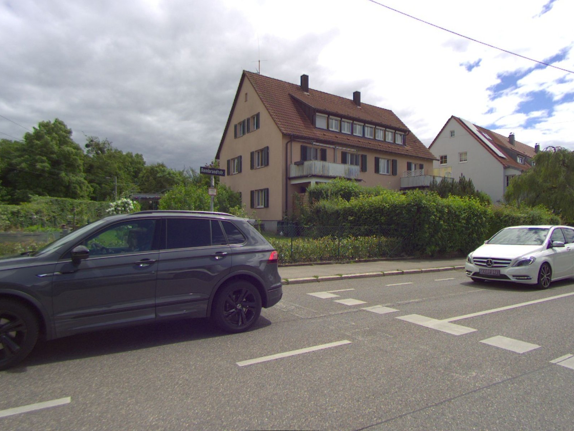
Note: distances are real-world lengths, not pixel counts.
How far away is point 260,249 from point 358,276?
5.82 m

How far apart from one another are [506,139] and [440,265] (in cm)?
4652

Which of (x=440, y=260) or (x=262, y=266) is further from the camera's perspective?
(x=440, y=260)

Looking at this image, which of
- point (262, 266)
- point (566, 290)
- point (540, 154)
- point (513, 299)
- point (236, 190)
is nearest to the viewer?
point (262, 266)

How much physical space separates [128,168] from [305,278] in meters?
79.6

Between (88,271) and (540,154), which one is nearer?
(88,271)

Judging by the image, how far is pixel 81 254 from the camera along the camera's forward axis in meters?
3.97

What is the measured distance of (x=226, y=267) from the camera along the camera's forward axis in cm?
482

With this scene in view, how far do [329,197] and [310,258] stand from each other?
6.79 m

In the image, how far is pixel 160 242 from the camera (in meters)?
4.86

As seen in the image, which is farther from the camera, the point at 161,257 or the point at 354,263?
the point at 354,263

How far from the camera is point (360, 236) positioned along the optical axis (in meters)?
14.2

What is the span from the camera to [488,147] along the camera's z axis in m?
39.0

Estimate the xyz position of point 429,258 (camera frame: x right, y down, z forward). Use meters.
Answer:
(5.80, 1.68, 14.37)

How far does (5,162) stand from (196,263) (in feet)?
240

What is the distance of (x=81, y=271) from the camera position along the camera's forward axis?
12.9 feet

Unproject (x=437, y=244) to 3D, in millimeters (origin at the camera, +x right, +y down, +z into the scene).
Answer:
(6686, 1255, 15699)

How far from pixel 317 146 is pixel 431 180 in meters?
8.69

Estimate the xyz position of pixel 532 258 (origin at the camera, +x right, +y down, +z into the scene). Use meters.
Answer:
(6.00, 1.00, 8.65)

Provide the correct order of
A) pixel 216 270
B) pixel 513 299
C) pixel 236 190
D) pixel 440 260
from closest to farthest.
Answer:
pixel 216 270 < pixel 513 299 < pixel 440 260 < pixel 236 190

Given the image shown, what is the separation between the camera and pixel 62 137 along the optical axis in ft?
210

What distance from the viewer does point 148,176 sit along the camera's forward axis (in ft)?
146

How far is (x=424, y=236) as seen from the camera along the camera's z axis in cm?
1502
